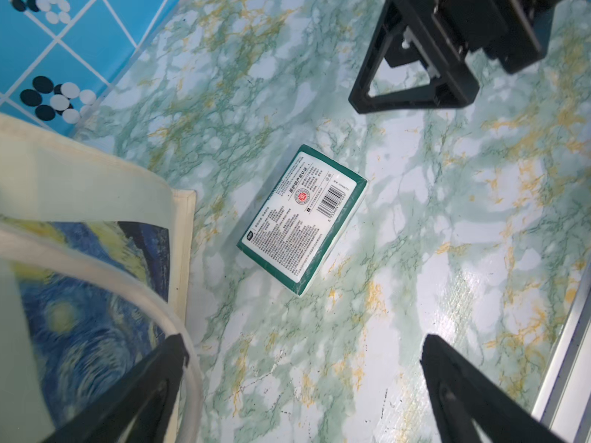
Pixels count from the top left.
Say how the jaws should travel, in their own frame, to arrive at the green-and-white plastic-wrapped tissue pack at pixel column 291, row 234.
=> Left 0.6 centimetres, down 5.7 centimetres and forward 16.6 centimetres.
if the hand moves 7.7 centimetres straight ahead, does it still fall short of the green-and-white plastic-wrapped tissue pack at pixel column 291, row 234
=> Yes.
